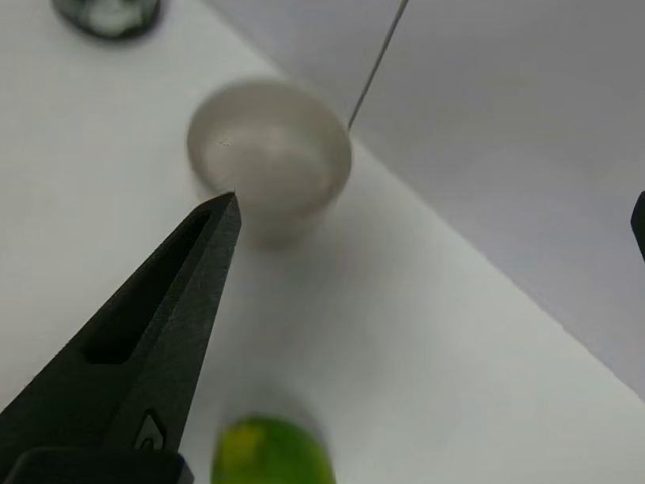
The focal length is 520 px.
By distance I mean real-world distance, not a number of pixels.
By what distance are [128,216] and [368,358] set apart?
20.3cm

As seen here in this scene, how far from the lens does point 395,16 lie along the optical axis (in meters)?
0.343

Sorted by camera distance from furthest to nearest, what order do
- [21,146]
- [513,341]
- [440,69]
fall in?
[513,341] → [21,146] → [440,69]

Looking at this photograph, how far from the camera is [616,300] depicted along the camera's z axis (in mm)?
374

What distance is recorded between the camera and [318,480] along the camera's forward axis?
29.4cm

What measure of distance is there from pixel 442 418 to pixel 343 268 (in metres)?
0.140

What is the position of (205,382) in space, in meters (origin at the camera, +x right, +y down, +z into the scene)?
(-0.076, 0.094, 0.358)

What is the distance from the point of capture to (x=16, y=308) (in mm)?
347

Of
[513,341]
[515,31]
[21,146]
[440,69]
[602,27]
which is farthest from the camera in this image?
[513,341]

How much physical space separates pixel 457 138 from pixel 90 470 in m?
0.356

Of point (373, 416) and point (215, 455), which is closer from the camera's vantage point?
point (215, 455)

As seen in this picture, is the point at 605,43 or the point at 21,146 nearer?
the point at 605,43

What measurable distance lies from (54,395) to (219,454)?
9.37 inches

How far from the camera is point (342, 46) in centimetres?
40.1

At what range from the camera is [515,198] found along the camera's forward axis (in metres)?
0.378

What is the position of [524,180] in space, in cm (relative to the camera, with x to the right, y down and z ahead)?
(14.8, -4.5, 35.9)

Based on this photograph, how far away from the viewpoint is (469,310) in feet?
1.411

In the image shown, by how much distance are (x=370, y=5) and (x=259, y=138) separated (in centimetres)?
13.8

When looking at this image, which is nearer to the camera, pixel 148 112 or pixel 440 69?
pixel 440 69

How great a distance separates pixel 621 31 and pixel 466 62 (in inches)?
4.02

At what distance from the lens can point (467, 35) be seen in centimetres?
31.2

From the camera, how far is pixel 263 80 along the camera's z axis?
0.388m

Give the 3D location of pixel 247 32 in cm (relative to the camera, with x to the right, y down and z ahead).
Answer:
(-6.6, -18.9, 47.3)
